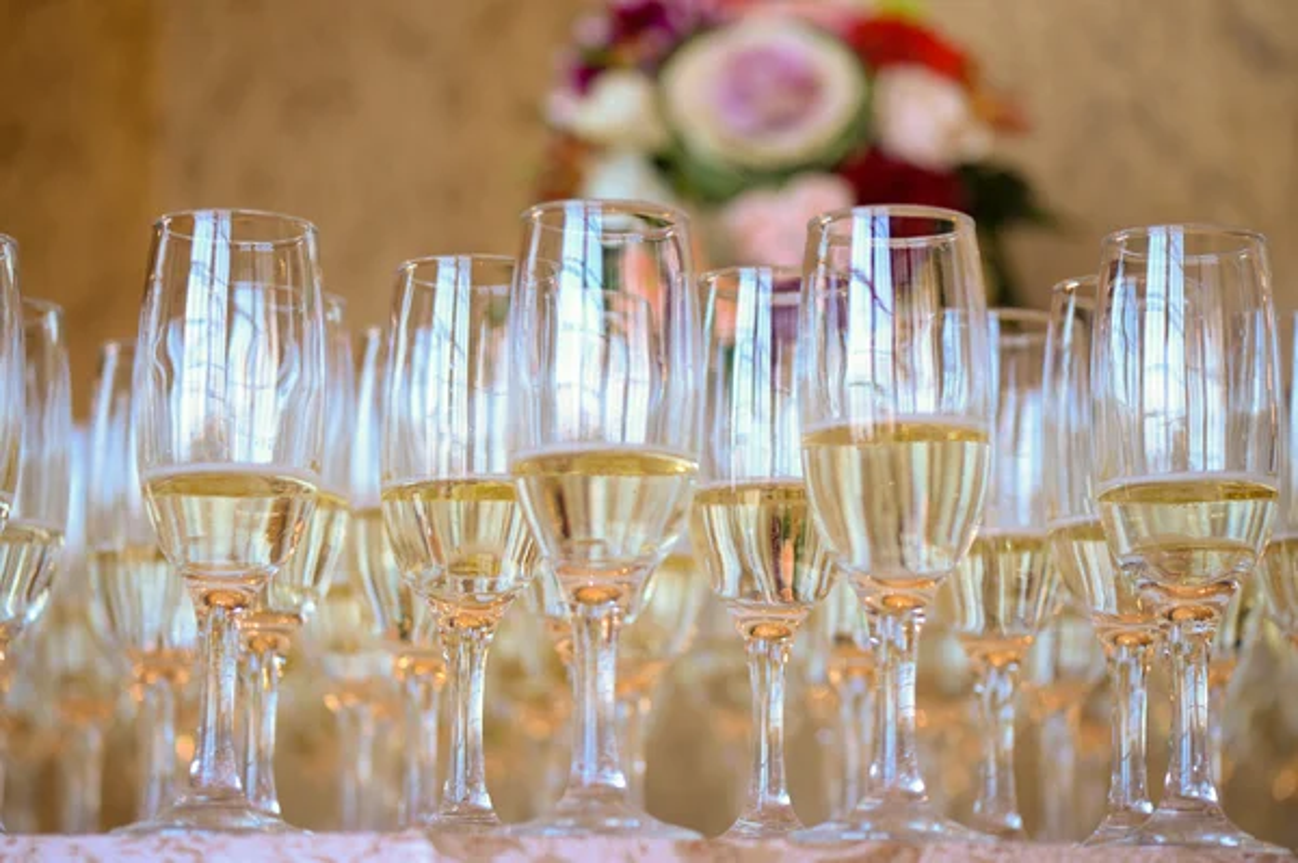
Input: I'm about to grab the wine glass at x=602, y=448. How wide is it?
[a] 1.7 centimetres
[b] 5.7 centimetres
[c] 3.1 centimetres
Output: [b] 5.7 centimetres
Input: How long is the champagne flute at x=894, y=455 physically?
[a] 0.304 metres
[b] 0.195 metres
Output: [b] 0.195 metres
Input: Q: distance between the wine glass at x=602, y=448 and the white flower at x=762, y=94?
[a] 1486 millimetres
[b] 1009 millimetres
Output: [b] 1009 millimetres
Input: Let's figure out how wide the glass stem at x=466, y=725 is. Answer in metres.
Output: 0.010 metres
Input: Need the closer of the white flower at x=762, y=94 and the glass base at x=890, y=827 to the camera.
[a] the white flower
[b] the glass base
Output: [b] the glass base
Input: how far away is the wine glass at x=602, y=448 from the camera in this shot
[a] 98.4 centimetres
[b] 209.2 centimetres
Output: [a] 98.4 centimetres
